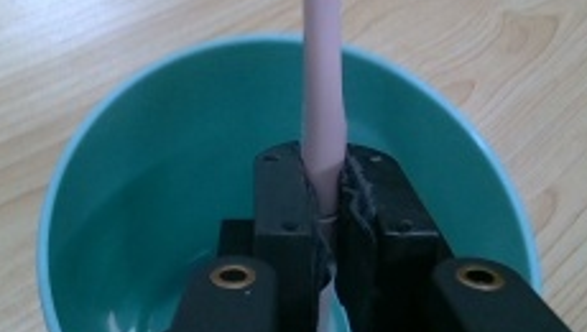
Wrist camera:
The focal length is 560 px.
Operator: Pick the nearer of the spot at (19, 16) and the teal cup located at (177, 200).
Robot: teal cup located at (177, 200)
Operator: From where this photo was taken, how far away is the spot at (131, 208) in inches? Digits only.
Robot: 5.0
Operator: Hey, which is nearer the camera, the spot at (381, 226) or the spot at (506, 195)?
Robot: spot at (381, 226)
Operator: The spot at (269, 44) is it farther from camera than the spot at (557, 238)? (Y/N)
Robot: N.
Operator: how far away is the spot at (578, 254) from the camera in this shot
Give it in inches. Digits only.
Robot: 8.7
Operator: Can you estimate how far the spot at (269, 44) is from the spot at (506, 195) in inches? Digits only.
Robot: 2.1
